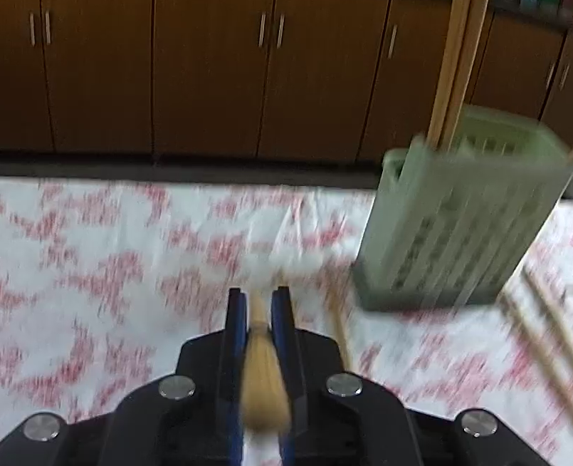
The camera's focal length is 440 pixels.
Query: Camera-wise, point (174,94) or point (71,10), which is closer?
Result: Point (71,10).
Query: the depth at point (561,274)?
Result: About 14.9 inches.
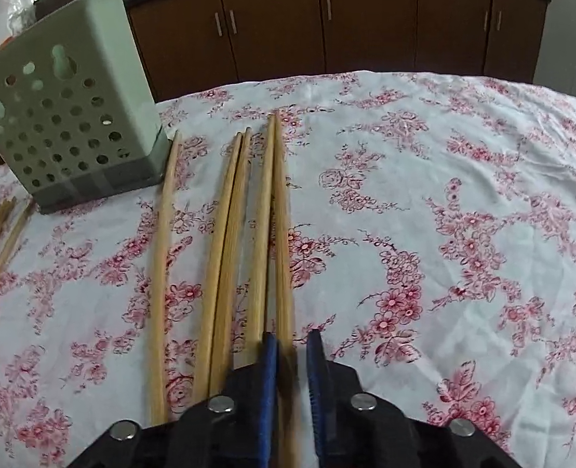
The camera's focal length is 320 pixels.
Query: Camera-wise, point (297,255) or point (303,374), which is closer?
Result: Point (303,374).
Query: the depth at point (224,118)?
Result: About 10.3 inches.
